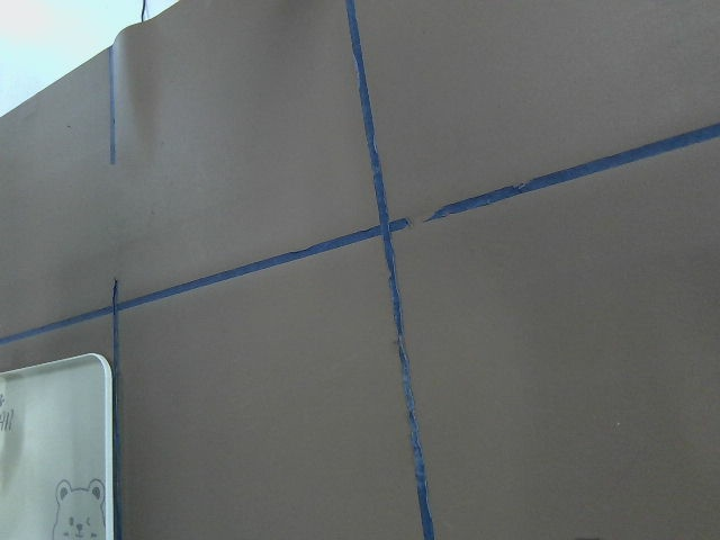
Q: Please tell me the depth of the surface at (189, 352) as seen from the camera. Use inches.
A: 23.7
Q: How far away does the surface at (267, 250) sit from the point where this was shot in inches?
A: 22.4
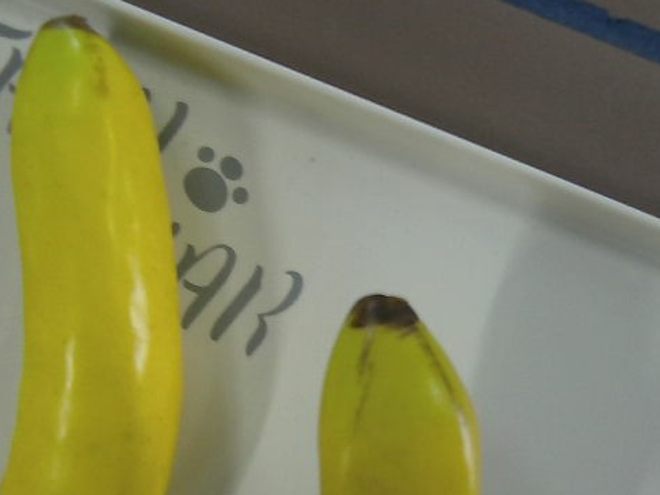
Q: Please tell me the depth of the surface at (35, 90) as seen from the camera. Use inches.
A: 6.7
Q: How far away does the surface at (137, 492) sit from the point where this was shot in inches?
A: 6.6
